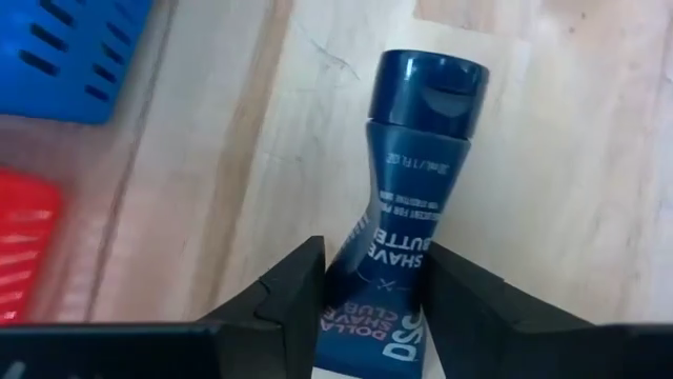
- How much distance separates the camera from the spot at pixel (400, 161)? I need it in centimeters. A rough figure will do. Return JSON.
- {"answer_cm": 8}
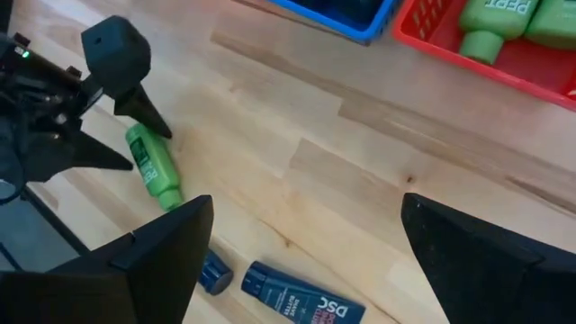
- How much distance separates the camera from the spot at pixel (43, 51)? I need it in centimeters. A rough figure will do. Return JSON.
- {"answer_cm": 43}
